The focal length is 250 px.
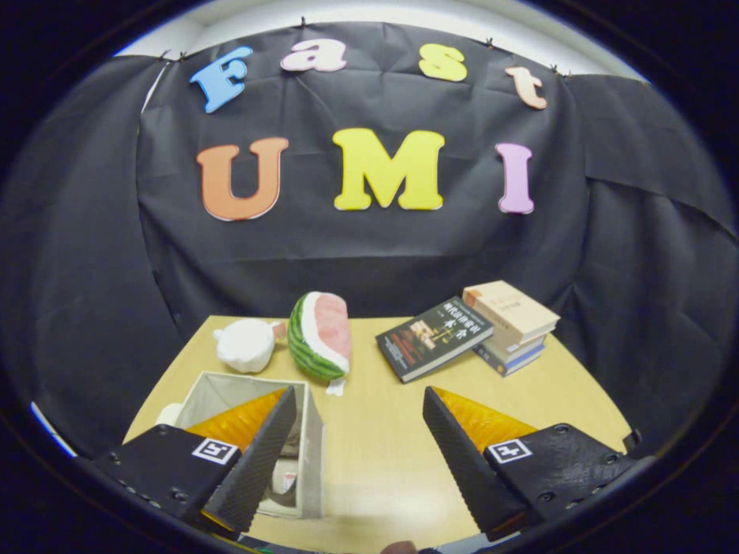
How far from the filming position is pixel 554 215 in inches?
32.12

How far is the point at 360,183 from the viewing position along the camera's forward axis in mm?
744

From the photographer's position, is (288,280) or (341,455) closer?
(341,455)

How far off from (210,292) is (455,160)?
1.033 m

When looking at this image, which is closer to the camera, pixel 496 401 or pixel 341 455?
pixel 341 455

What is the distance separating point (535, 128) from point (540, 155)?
13.9 centimetres

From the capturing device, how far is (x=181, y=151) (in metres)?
0.615

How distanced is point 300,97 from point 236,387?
93.8 centimetres

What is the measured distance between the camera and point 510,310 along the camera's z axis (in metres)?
0.593

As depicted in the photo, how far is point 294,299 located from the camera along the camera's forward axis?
0.857 m

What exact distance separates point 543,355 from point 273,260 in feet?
3.014

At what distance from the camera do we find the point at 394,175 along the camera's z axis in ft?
2.431

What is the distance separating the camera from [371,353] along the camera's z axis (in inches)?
25.57

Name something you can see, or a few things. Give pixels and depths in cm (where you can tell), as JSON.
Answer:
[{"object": "dark book", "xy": [433, 337], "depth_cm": 58.5}, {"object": "grey fabric storage box", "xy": [310, 441]}, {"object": "wooden table", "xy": [377, 450], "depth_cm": 35.3}, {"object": "white plush toy", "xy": [244, 345], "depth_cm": 50.0}, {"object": "watermelon-slice plush", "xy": [320, 336], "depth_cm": 52.5}]

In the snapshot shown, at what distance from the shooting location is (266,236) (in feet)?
2.543

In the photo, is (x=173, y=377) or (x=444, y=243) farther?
(x=444, y=243)

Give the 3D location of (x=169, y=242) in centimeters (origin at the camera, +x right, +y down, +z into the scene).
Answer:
(-75.7, -15.4, 72.8)

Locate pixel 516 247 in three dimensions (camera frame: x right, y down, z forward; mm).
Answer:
(566, -131, 860)
